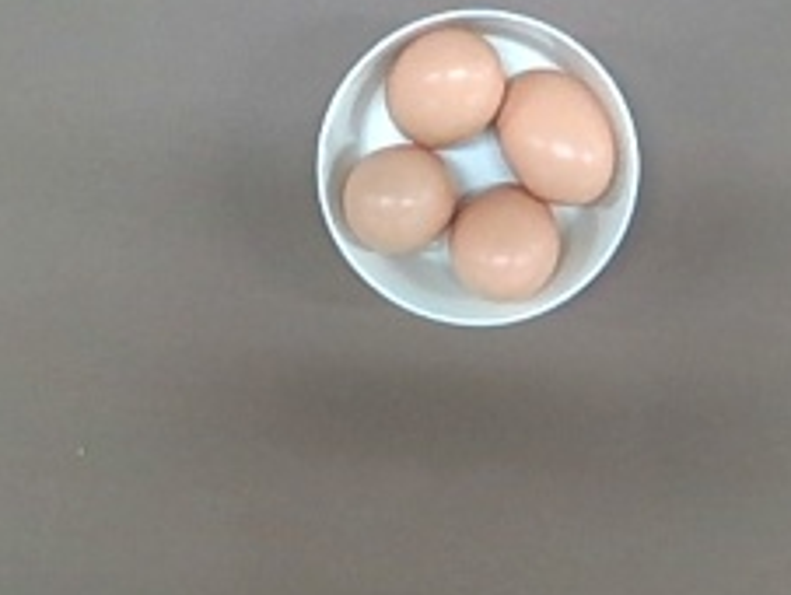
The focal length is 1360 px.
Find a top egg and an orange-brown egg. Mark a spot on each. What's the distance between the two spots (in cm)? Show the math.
Top egg: at (442, 85), depth ≈ 49.8 cm
Orange-brown egg: at (551, 127), depth ≈ 50.3 cm
Difference in the image plane ≈ 4.3 cm
Depth difference = 50.3 - 49.8 = 0.5 cm
Total distance = √(difference in the image plane² + depth difference²) = √(4.3² + 0.5²) = 4.3 cm
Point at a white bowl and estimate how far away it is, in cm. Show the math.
Position in the image: (421, 285)
Edges: (316, 168), (638, 168)
Span in pixels = 638 - 316 = 322 px
Real span ≈ 12.1 cm
Depth = focal length · real span / span in pixels = 1360 · 12.1 / 322 = 51.1 cm
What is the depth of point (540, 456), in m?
0.578
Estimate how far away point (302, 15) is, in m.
0.541
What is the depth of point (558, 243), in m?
0.516
